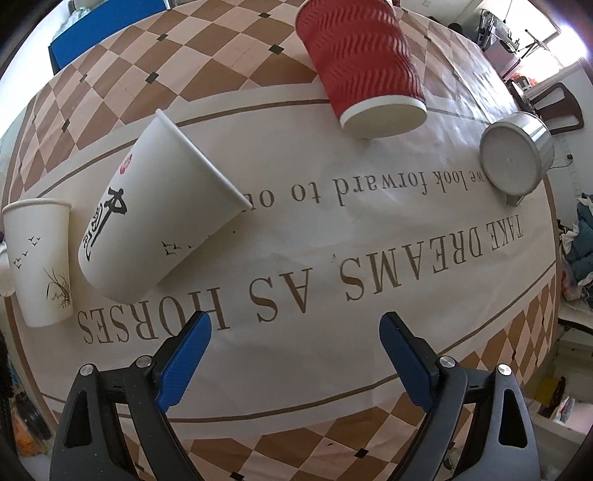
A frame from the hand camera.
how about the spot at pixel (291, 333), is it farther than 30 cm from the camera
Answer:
No
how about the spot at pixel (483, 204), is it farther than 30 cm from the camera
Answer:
No
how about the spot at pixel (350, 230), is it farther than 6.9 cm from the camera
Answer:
Yes
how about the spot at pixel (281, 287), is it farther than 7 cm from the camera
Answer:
Yes
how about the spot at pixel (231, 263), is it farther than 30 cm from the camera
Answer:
No
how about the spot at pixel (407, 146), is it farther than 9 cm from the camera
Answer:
Yes
